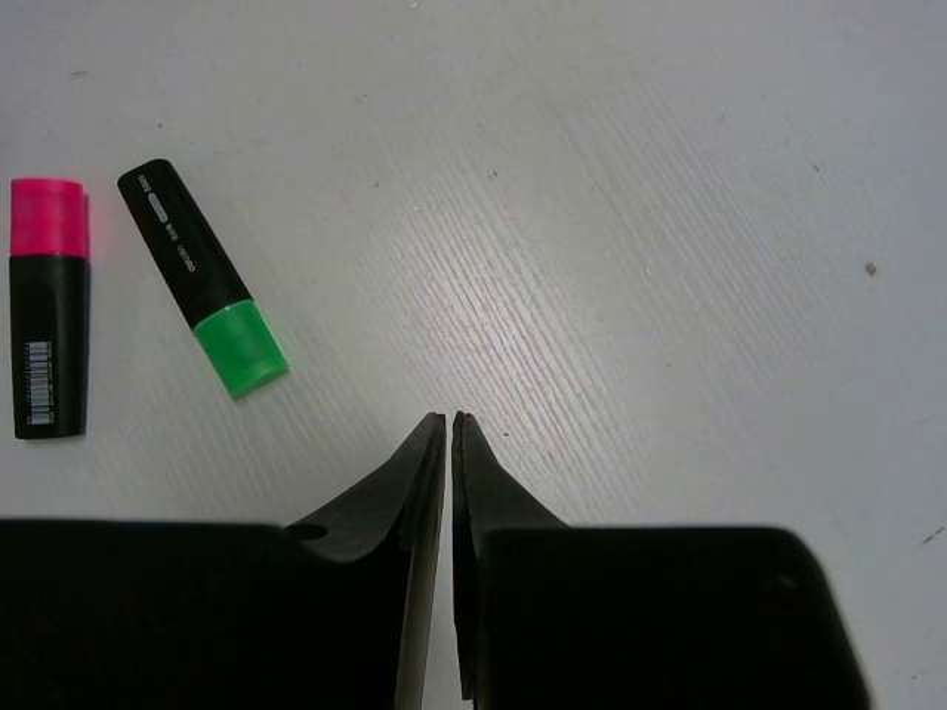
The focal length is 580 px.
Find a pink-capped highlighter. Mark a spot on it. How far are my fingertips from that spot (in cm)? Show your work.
Where the fingertips would meet: at (449, 428), depth ≈ 14.9 cm
Pink-capped highlighter: at (48, 207), depth ≈ 23.0 cm
Ahead = object depth − fingertip depth = 23.0 − 14.9 = 8.1 cm
Right of the fingertips ≈ -16.5 cm
Down from the fingertips ≈ -7.9 cm
Total distance = √(ahead² + right² + down²) = √(8.1² + (-16.5)² + (-7.9)²) = 20.0 cm
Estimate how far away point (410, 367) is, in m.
0.251
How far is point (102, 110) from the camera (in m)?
0.251
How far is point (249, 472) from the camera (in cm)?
24.0
